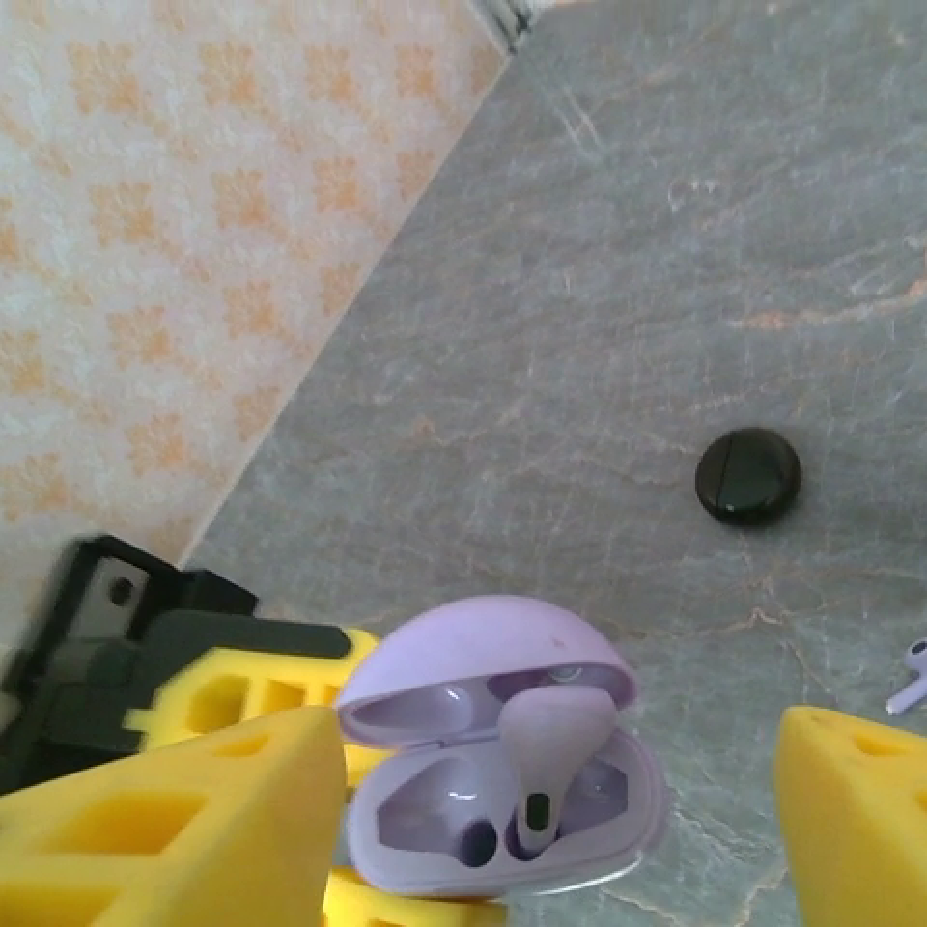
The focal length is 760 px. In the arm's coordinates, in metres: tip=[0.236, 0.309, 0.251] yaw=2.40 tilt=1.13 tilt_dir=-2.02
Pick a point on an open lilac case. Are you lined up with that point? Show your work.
Open lilac case: pixel (481, 659)
Where the gripper would land if it went straight down: (646, 775)
Offset right in the image ≈ -0.015 m
Offset up in the image ≈ 0.015 m
Image right, in the arm's axes = (cos(yaw), sin(yaw)) = (cos(2.40), sin(2.40)) = (-0.737, 0.675)
Image up, in the arm's axes = (-sin(yaw), cos(yaw)) = (-0.675, -0.737)
Move = offset right × image right + offset up × image up = -0.015 × (-0.737, 0.675) + 0.015 × (-0.675, -0.737) = (0.001, -0.021) m
Target = tip + move = (0.236, 0.309) + (0.001, -0.021) = (0.237, 0.288) m
Distance to move = √(0.001² + (-0.021)²) = 0.021 m
Lined up (within 0.02 m)? 0.021 ≥ 0.02, so no
